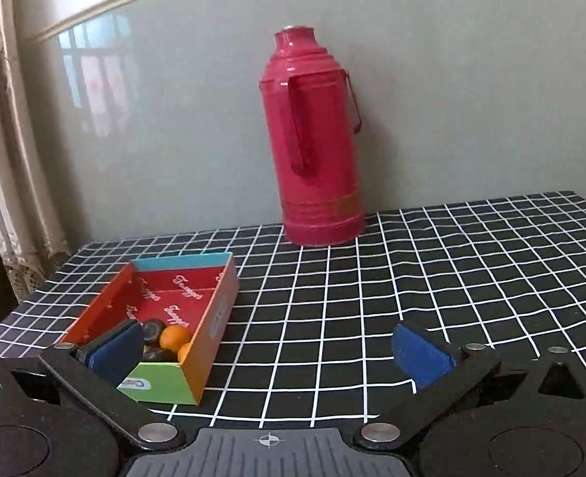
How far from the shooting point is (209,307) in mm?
399

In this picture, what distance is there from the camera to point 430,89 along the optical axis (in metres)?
0.648

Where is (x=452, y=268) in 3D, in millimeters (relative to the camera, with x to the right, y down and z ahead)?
(224, 43, 499)

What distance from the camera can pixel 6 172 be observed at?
659 mm

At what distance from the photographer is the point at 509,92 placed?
24.66 inches

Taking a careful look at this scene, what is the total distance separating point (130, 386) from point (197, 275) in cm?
22.9

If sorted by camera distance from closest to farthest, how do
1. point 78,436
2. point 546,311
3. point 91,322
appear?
point 78,436, point 546,311, point 91,322

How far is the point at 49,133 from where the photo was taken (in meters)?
0.755

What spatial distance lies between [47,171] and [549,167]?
1.165m

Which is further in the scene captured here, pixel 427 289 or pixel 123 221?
pixel 123 221

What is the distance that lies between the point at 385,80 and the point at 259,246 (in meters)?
0.388

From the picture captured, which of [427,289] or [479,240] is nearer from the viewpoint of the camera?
[427,289]

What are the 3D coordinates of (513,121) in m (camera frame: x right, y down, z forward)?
(0.447, -0.230, 0.647)

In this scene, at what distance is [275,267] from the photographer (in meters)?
0.585

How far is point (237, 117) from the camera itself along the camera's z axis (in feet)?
2.322

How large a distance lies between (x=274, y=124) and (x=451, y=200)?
390 mm

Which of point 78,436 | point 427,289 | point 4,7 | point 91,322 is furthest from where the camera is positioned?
point 4,7

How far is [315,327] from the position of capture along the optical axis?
433mm

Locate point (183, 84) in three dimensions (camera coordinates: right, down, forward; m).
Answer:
(-0.215, -0.308, 0.691)

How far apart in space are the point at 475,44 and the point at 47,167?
99.9 centimetres

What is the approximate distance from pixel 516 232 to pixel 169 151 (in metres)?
0.680

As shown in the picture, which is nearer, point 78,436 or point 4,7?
point 78,436

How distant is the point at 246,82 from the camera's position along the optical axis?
2.232ft
